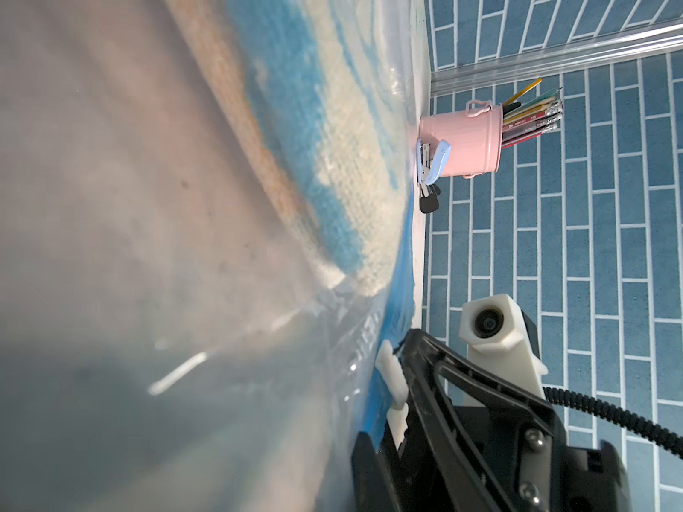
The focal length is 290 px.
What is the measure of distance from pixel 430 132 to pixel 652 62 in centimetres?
46.8

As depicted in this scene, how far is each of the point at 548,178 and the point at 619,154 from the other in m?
0.115

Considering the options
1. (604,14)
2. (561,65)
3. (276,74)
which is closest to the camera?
(276,74)

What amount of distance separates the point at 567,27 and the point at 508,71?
0.337 feet

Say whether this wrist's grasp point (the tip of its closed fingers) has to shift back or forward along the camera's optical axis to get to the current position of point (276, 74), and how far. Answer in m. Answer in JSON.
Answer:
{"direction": "back", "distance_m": 0.033}

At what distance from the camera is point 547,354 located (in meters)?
0.504

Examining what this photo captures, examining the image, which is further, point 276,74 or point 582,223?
point 582,223

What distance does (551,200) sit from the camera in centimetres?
54.7

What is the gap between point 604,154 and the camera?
52.8 cm

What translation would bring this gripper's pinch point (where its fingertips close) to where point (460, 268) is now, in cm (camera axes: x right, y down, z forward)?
(24.5, -2.9, 49.6)

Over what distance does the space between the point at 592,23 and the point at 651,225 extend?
35.0cm

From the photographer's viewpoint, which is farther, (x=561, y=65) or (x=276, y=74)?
(x=561, y=65)

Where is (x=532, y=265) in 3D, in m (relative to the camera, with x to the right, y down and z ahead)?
(0.369, 0.018, 0.539)

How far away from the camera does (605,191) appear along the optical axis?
51.7 centimetres

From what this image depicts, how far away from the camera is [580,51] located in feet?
1.818

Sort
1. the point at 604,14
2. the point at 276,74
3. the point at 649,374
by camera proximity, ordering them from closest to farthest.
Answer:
the point at 276,74 < the point at 649,374 < the point at 604,14

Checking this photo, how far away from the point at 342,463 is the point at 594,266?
2.053ft

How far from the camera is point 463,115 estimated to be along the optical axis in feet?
1.392

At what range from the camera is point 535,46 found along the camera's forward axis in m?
0.572

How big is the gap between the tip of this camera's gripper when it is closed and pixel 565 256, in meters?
0.600

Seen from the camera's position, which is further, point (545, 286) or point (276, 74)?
point (545, 286)

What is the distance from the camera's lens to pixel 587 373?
0.476m

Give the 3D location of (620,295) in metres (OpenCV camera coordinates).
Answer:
(0.488, 0.066, 0.479)

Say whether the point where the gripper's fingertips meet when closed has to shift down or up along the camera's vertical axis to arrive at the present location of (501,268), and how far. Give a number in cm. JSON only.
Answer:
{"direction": "up", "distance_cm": 3.1}

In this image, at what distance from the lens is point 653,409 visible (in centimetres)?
43.4

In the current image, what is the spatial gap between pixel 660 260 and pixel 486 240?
271 millimetres

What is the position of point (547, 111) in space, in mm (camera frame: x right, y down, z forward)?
(266, -173, 371)
